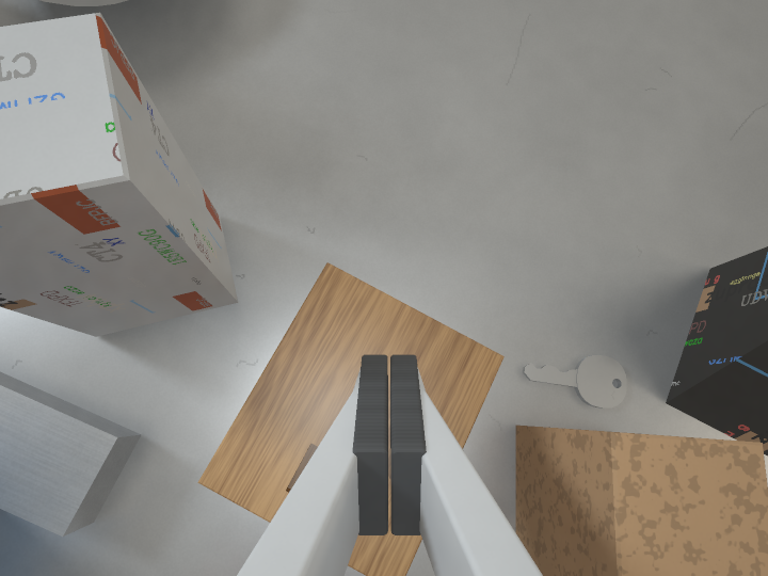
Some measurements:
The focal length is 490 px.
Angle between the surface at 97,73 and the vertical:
90 degrees
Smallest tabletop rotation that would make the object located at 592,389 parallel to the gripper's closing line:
8 degrees
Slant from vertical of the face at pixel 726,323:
0 degrees
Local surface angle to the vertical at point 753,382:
28 degrees
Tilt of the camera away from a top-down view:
15 degrees
